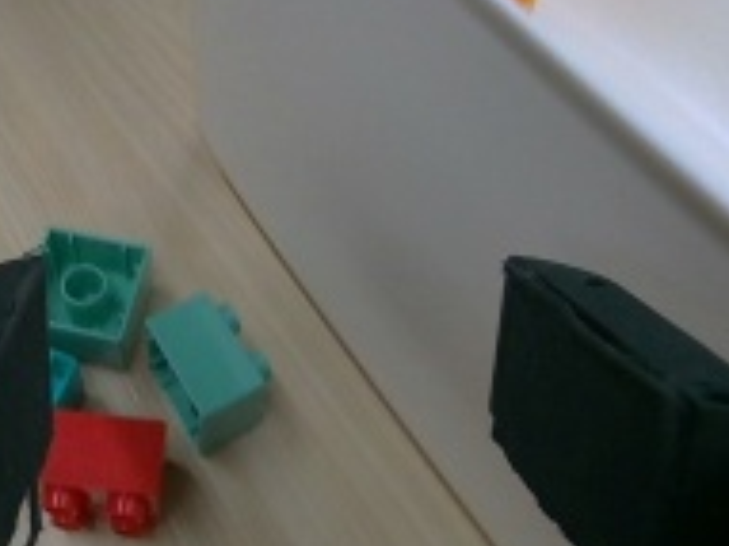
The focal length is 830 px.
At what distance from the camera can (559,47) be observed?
0.383 ft

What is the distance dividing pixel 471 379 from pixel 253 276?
3.81 inches

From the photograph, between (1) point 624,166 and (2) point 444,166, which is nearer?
(1) point 624,166

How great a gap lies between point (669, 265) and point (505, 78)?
34 millimetres

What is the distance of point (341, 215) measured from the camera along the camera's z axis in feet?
0.661

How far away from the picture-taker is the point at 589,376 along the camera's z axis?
87mm

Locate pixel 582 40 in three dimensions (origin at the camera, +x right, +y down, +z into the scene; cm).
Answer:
(7.8, -8.7, 32.7)

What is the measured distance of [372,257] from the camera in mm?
199

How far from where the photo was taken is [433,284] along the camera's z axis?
17.9cm

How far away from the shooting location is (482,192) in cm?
14.7

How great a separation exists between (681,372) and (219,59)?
172mm

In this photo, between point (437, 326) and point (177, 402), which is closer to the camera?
point (437, 326)

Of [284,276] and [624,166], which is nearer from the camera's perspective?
[624,166]

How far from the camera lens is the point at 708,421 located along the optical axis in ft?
0.243

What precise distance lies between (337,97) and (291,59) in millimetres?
17

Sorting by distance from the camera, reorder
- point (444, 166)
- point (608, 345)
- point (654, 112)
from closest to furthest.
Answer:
point (608, 345)
point (444, 166)
point (654, 112)

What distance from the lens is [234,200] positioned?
274 mm

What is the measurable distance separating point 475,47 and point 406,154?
0.036 m

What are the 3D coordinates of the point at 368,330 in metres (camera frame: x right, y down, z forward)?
(0.000, 0.015, 0.222)

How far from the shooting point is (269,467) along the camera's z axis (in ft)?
0.759

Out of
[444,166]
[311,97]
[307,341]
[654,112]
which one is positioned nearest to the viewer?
[444,166]

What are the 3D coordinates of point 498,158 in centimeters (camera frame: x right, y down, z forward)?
(2.0, -1.8, 13.8)

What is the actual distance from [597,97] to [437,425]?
0.118 meters
